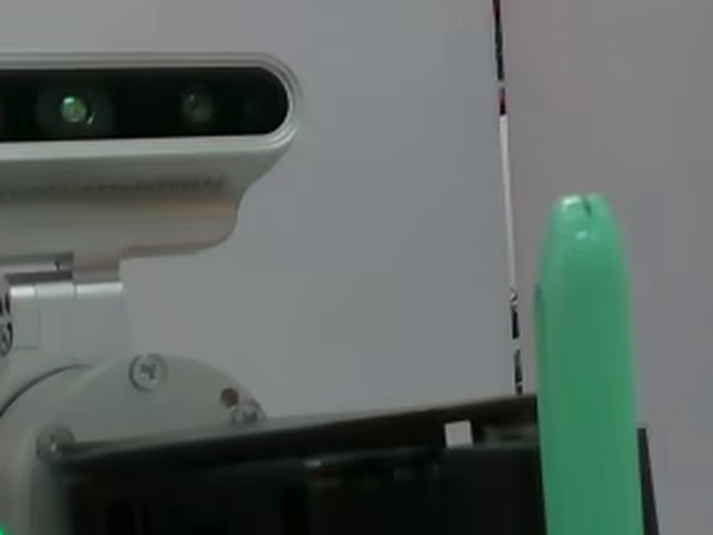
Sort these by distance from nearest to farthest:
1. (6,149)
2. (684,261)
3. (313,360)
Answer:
(6,149) → (684,261) → (313,360)

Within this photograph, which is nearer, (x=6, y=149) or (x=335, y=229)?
(x=6, y=149)

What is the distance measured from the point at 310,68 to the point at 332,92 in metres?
0.019

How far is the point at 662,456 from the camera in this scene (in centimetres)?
79.8

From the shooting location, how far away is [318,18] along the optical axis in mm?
888

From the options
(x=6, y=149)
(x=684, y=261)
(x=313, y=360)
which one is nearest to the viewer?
(x=6, y=149)

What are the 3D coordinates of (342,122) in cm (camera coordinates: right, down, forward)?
(-0.8, -8.5, 89.1)

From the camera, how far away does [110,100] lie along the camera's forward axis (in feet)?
1.008

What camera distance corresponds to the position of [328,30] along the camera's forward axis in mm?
890

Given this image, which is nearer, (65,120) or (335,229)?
(65,120)

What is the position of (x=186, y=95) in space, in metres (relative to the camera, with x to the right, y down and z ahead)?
(-0.036, -0.036, 0.320)

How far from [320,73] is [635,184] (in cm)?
19.6

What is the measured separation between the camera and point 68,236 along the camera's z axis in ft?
1.049

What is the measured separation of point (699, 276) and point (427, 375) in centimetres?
19.5

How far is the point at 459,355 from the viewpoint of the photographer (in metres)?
0.909

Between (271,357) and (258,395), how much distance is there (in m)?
0.023

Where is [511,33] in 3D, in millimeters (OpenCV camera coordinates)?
(91, -139, 921)

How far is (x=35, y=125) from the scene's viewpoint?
296 millimetres

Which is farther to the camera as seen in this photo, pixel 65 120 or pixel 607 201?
pixel 607 201

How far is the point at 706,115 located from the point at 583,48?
11.5 centimetres

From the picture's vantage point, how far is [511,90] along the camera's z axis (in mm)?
923

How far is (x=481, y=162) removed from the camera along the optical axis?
0.920 m

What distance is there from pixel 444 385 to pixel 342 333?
0.072m
